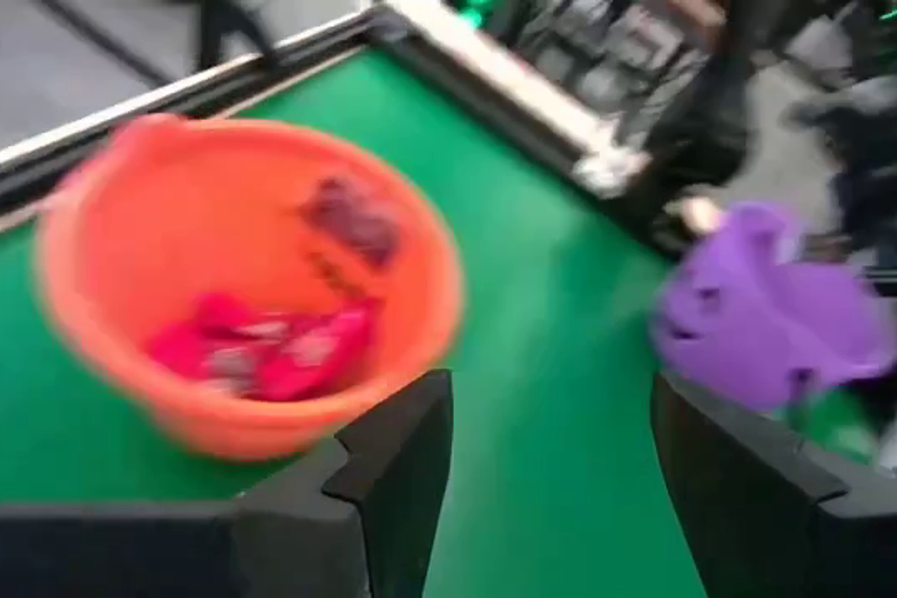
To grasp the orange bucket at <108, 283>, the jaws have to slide left.
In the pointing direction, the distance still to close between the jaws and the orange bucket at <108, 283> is 5 in.
